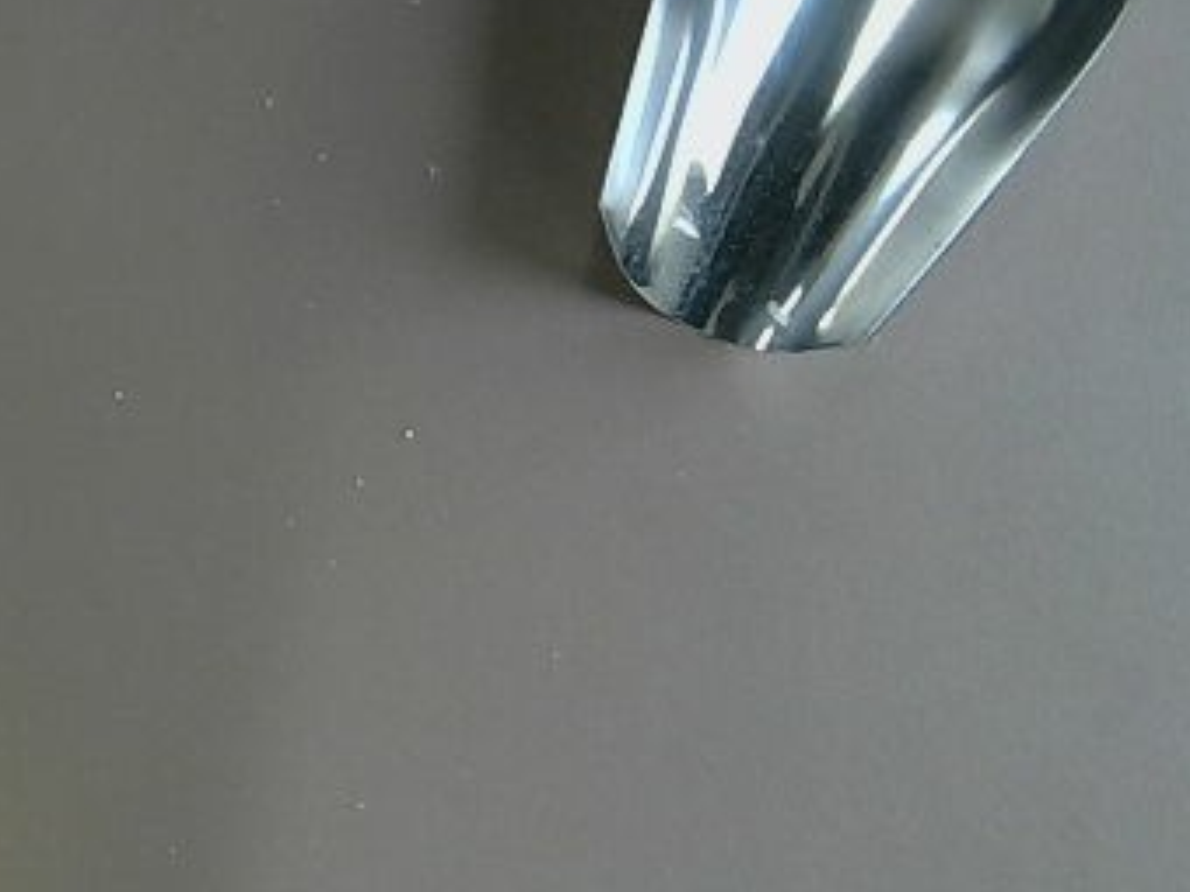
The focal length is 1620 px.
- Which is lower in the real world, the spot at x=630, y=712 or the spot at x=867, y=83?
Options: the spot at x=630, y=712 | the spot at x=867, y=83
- the spot at x=630, y=712
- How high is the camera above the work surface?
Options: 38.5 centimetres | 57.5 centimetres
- 38.5 centimetres
